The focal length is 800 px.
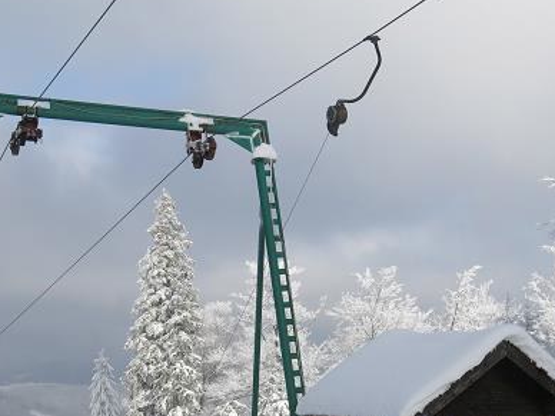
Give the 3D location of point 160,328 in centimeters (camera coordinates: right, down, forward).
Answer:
(-437, 453, 3060)

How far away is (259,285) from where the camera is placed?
14.3 m

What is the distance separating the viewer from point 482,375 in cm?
699

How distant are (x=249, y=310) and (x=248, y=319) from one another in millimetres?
411

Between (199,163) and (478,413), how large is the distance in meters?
8.79

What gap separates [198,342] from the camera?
32.9 m

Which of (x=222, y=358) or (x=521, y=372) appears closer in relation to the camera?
(x=521, y=372)

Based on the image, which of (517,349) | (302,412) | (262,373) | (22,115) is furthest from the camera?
(262,373)

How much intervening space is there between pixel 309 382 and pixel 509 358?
28.5 m

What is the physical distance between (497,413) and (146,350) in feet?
82.3

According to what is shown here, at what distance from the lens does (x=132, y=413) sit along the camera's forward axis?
31.0m

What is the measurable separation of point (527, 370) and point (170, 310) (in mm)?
25472

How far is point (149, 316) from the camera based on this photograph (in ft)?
102

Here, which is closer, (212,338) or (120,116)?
(120,116)

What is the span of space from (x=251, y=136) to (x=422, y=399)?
931 centimetres

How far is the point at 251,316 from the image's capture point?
117 feet

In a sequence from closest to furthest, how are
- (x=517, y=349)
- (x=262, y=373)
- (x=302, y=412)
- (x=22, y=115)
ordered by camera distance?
(x=517, y=349) < (x=302, y=412) < (x=22, y=115) < (x=262, y=373)

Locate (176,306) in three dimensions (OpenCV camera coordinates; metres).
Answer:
(-3.90, 3.84, 31.55)

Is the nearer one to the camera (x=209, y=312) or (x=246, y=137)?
(x=246, y=137)

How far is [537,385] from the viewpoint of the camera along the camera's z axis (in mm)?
7269

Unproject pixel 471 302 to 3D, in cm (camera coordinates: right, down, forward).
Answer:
(862, 421, 3514)

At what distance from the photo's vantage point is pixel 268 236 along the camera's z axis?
47.1ft

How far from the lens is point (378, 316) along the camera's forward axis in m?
33.4
